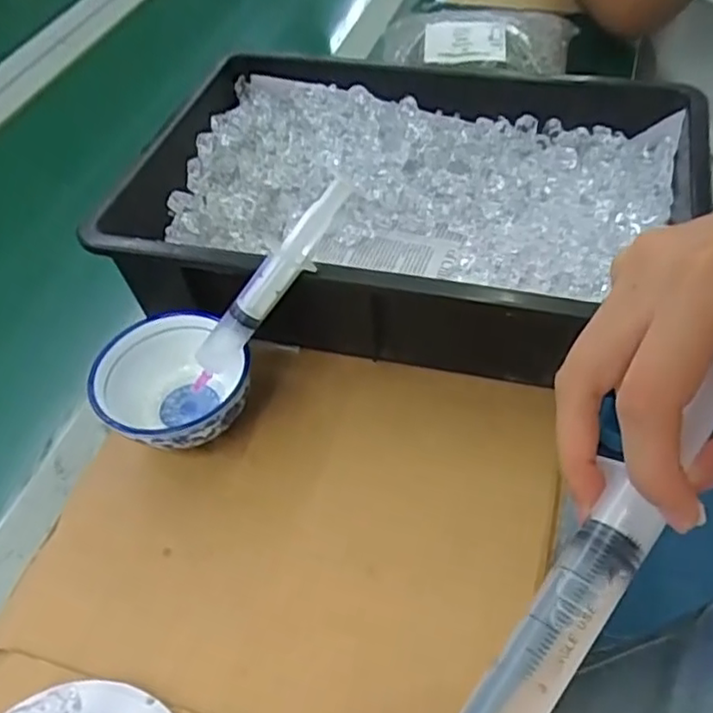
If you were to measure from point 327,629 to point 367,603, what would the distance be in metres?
0.027

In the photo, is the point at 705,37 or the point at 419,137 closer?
the point at 419,137

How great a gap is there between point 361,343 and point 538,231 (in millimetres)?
171

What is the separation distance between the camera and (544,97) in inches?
22.17

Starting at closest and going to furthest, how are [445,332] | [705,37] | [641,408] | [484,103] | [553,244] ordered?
[641,408] < [445,332] < [553,244] < [484,103] < [705,37]

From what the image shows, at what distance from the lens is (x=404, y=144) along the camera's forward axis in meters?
0.599

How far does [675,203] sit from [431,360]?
22.5 centimetres

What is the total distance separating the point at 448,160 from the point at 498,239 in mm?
101

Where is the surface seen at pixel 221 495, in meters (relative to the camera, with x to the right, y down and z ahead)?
(-0.086, 0.089, 0.424)

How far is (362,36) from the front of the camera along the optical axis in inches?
48.75

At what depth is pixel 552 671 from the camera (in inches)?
6.95

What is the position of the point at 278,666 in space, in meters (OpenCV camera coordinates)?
(-0.042, 0.166, 0.348)

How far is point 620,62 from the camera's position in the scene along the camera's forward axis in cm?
77.2

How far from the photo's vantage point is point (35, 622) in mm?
383

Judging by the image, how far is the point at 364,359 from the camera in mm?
491

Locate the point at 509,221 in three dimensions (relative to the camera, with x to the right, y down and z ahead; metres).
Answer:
(0.127, -0.111, 0.546)

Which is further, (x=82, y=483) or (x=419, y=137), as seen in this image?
(x=419, y=137)

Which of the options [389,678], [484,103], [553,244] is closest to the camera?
[389,678]

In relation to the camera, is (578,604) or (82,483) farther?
(82,483)

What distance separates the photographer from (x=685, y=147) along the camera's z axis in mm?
521

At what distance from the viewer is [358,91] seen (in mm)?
621

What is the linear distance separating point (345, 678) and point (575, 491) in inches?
7.77

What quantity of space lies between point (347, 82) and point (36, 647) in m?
0.511
